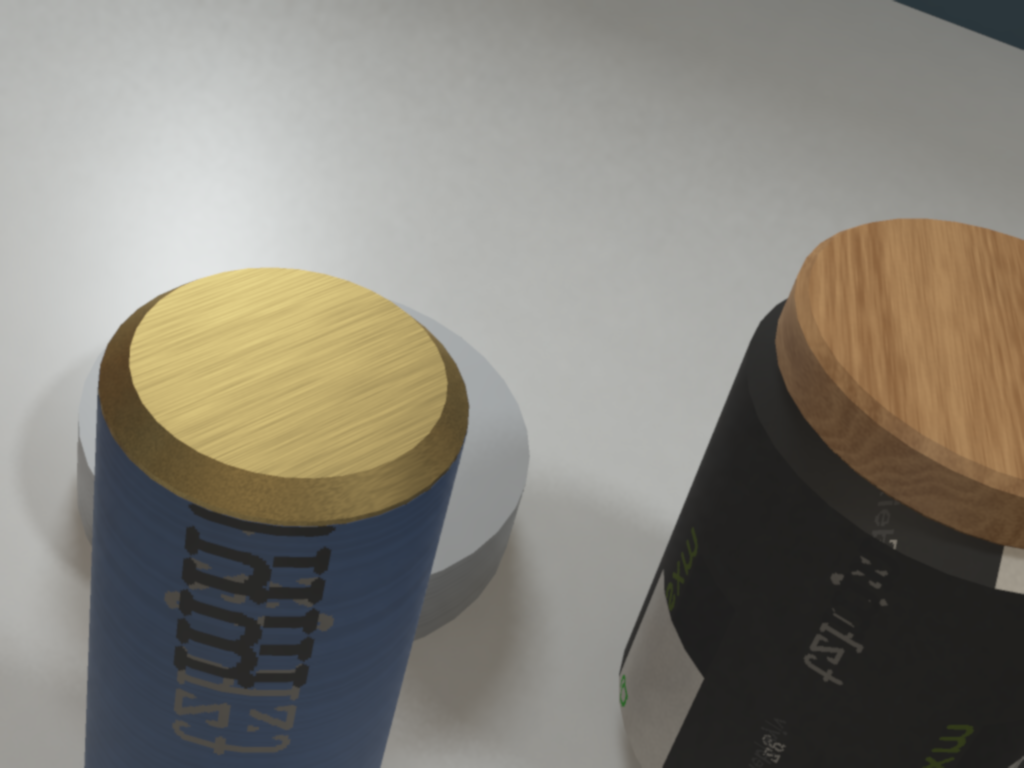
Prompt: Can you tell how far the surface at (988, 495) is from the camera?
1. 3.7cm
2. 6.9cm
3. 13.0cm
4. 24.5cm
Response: 4. 24.5cm

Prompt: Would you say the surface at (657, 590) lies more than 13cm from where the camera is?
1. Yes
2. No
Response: 1. Yes

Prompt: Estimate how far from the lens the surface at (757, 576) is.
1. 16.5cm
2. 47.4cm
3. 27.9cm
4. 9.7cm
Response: 3. 27.9cm

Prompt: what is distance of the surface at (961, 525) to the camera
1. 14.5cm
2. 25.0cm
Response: 2. 25.0cm

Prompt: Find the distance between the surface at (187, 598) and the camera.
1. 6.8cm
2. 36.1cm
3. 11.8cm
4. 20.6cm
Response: 4. 20.6cm

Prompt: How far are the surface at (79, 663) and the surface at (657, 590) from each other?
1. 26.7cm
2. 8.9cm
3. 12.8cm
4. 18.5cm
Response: 3. 12.8cm

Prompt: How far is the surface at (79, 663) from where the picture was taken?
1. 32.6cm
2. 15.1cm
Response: 1. 32.6cm

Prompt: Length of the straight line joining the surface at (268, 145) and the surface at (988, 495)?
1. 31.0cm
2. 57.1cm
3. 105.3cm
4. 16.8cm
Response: 1. 31.0cm

